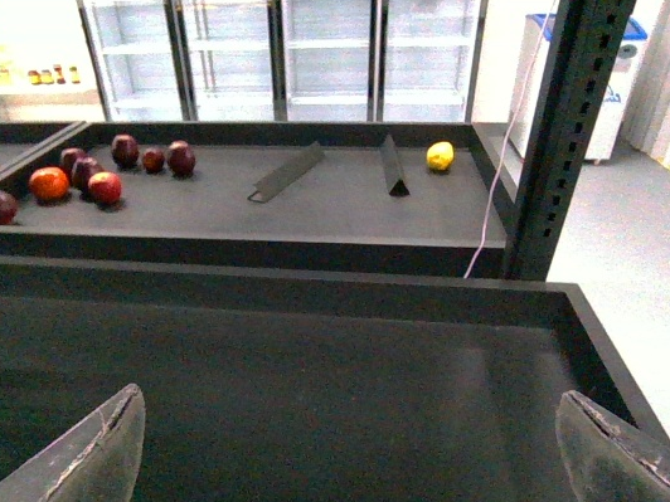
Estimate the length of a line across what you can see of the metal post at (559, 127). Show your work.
True size ≈ 7.4 cm
Edges: (534, 120), (589, 137)
Apparent size = √((589 − 534)² + (137 − 120)²) = 58 px
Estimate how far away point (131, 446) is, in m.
0.092
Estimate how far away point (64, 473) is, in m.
0.072
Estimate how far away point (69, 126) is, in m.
1.551
